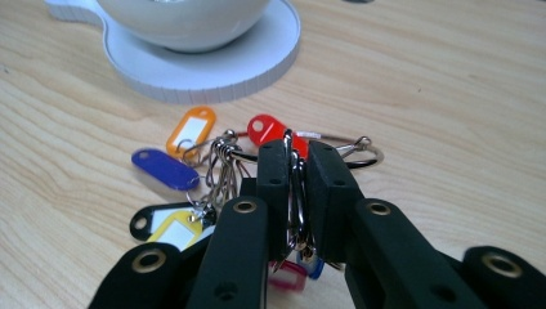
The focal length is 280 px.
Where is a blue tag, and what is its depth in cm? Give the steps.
Position in the image: (165, 169)
Edge pixels: (159, 180), (172, 157)
Size in pixels = √((172 - 159)² + (180 - 157)²) = 26 px
Actual size ≈ 1.6 cm
Depth = focal length · actual size / size in pixels = 280 · 1.6 / 26 = 17.2 cm
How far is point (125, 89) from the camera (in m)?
0.218
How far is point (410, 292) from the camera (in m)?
0.047
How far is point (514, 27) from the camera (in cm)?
27.6
